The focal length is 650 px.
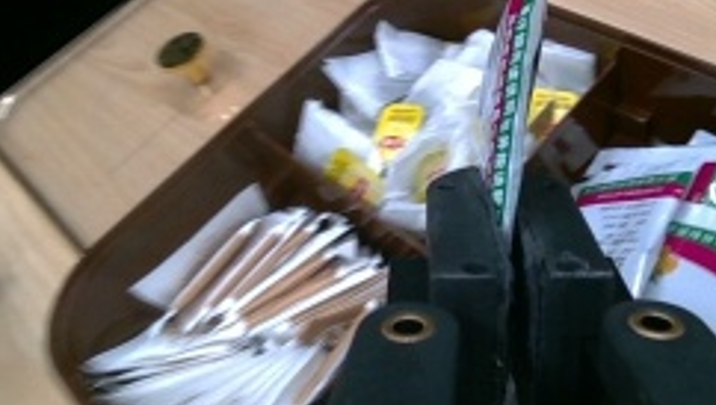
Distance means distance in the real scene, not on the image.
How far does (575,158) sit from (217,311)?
0.171m

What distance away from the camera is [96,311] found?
28.7cm

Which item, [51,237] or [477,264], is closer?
[477,264]

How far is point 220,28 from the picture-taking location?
46.1cm

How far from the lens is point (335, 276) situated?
0.879 feet

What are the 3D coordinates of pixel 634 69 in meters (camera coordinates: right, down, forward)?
(0.121, -0.058, 0.267)

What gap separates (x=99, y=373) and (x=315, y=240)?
0.100 m

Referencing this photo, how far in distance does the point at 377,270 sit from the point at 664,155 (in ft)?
0.424

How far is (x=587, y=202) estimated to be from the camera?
0.265m

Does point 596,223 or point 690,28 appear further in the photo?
point 690,28

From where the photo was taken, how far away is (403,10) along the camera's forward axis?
332 mm

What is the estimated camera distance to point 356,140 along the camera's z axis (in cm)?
29.8

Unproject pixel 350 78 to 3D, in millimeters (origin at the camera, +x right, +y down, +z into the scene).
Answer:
(-3, -62, 320)

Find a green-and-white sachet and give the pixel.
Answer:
(522, 60)

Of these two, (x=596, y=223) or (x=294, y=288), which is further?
(x=294, y=288)

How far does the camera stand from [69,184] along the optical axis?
42.1cm

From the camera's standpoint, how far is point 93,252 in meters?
0.290

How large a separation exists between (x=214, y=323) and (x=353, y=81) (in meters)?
0.130
